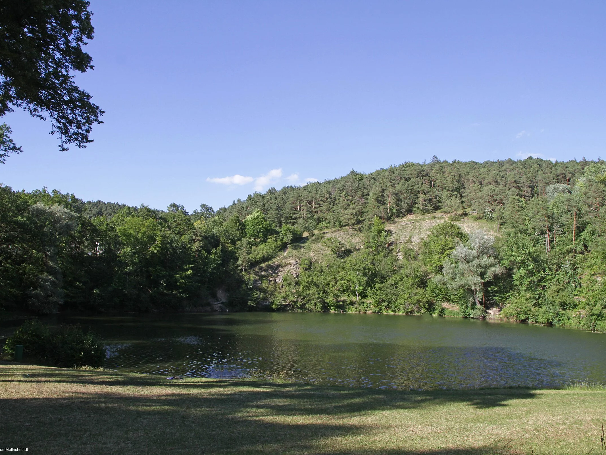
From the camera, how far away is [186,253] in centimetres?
6664

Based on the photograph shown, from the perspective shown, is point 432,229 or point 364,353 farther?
point 432,229

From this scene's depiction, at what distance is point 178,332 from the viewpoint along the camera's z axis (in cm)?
3643

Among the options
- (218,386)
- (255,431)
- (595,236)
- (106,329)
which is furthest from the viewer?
(595,236)

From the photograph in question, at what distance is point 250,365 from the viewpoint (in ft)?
75.0

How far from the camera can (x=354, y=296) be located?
69911 millimetres

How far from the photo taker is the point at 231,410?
936 centimetres

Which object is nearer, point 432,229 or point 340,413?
point 340,413

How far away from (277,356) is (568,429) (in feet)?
62.4

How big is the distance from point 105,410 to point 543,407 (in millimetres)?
11523

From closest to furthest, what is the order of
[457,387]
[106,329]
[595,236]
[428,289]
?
[457,387] → [106,329] → [595,236] → [428,289]

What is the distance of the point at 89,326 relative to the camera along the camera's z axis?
37.0 m

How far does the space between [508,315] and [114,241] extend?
57889 millimetres

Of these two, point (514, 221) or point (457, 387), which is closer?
point (457, 387)

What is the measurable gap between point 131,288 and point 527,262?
55.8 m

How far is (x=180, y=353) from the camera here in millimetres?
25661

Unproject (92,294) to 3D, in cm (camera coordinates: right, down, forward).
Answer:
(-2861, 913, 5348)

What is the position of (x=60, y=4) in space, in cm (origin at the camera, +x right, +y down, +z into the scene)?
(-669, -616, 1088)

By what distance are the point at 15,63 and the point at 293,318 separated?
4845cm

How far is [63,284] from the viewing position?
4600cm

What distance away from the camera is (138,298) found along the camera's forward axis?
2331 inches

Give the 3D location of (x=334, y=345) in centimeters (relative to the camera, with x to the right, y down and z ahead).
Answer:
(255, 936, 3076)

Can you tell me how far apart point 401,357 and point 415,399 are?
14.4 metres
